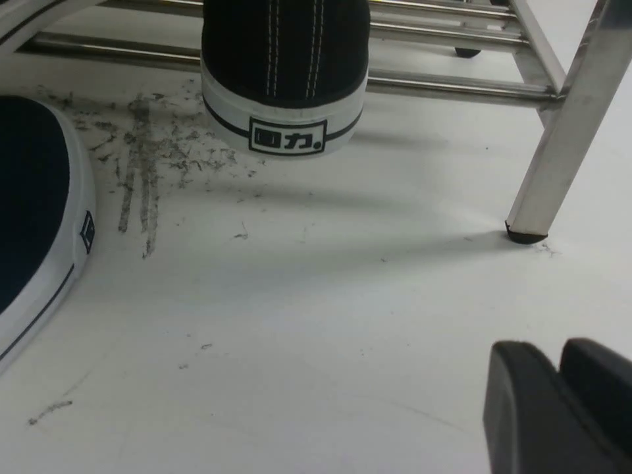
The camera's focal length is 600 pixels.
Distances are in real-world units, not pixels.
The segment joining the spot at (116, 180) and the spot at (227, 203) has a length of 6.5 cm.
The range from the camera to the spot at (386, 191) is 35.3 cm.
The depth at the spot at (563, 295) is 30.6 cm.
